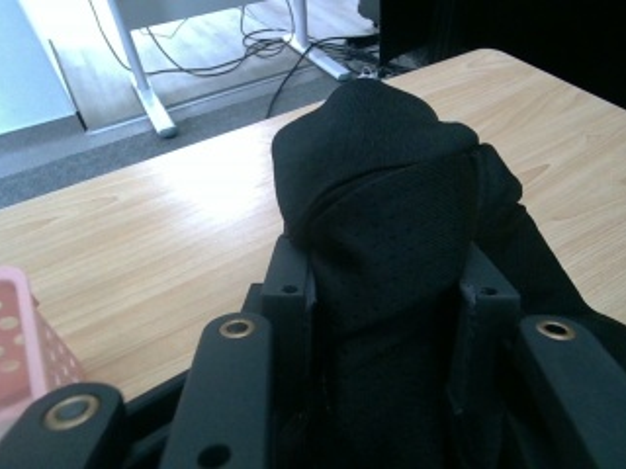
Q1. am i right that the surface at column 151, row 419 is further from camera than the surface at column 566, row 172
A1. No

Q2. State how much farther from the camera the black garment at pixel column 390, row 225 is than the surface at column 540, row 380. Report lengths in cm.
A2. 2.1 cm

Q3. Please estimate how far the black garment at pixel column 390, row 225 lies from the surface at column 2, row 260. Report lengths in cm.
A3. 37.0 cm

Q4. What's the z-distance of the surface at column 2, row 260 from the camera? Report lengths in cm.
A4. 34.4 cm

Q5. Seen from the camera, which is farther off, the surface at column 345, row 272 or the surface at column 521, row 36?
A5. The surface at column 521, row 36

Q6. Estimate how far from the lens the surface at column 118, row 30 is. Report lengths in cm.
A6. 163.8 cm

